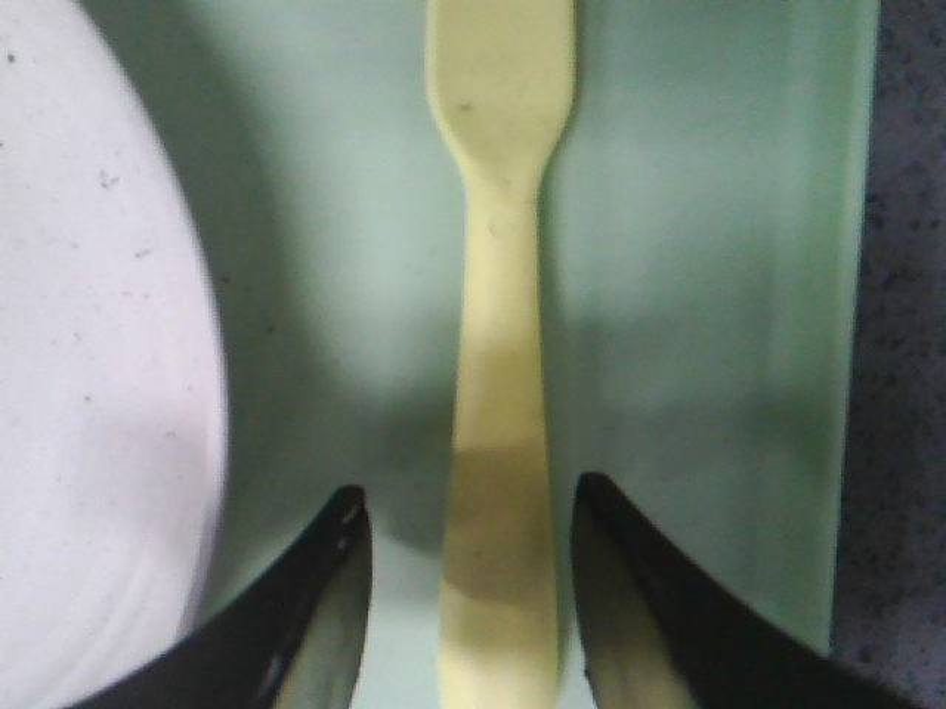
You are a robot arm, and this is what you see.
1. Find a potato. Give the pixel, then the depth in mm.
There isn't a potato in this view.
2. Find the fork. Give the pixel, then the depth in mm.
column 500, row 370, 125 millimetres
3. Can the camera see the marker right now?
No.
